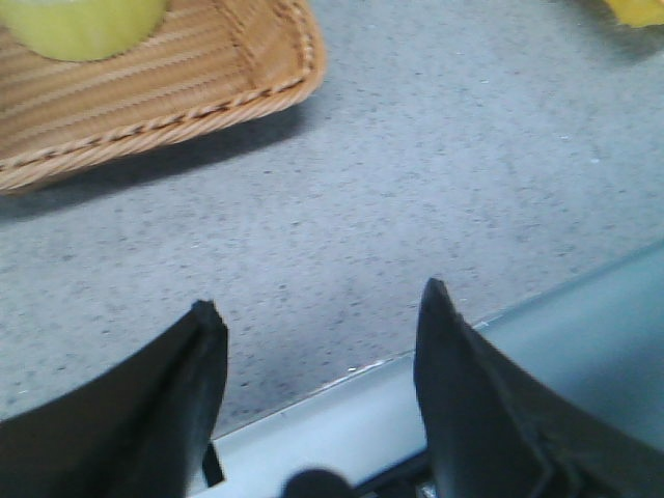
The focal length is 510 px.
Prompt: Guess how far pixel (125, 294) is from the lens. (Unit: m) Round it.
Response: About 0.30 m

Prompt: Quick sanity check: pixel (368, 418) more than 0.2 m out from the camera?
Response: Yes

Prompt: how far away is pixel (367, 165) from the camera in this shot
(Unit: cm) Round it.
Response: About 34 cm

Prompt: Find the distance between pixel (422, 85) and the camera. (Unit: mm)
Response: About 367 mm

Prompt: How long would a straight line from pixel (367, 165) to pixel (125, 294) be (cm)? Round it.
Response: About 17 cm

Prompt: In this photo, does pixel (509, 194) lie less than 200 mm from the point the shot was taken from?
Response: No

